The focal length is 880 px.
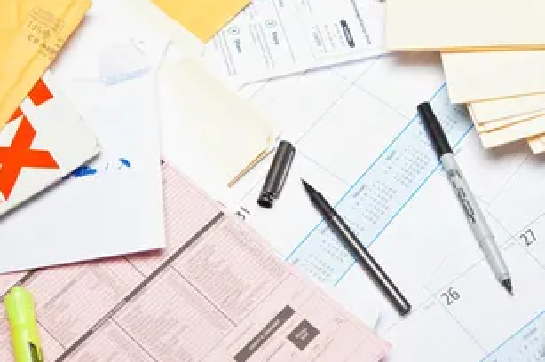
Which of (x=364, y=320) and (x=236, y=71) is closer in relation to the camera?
(x=364, y=320)

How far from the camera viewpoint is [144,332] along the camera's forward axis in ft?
2.36

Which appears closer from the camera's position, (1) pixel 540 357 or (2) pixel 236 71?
(1) pixel 540 357

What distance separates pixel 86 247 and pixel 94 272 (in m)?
0.02

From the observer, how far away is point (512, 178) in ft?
2.53

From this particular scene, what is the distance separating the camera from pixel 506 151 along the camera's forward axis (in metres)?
0.78

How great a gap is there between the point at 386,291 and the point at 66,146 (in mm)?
306

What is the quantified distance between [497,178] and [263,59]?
247 millimetres

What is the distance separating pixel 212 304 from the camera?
0.72 m

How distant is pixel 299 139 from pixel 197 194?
0.11m

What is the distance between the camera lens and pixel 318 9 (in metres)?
0.87

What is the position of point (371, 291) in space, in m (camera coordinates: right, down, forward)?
(0.08, 0.09, 0.73)

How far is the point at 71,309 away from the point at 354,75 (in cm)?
33

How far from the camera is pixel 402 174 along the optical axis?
78 centimetres

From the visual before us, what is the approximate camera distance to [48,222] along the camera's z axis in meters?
0.76

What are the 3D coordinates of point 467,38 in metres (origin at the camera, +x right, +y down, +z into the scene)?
(0.18, -0.13, 0.79)

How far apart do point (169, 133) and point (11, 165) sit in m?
0.14

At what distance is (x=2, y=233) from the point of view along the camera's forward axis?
0.76 m

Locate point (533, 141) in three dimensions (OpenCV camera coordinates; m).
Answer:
(0.23, -0.03, 0.75)

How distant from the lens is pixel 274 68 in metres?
0.84
